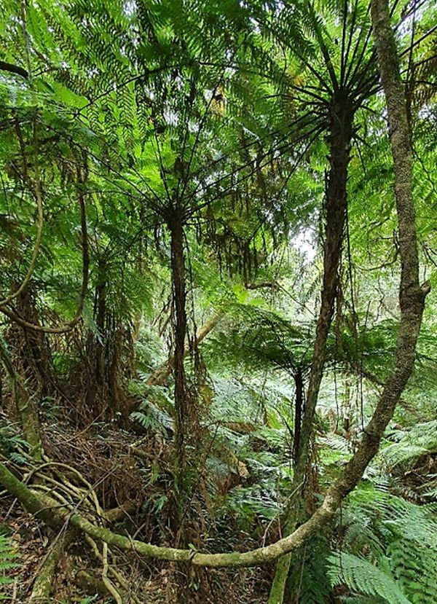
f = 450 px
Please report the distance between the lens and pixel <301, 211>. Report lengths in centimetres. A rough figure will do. About 470 cm.
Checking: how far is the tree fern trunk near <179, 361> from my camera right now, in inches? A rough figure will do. The camera is 139 in from the tree fern trunk near <179, 361>.
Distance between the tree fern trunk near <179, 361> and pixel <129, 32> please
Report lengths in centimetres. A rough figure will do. ~243 cm
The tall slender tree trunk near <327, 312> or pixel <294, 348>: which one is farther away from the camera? That's pixel <294, 348>.
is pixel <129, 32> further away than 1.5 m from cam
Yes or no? Yes.
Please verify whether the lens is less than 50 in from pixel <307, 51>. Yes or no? No.
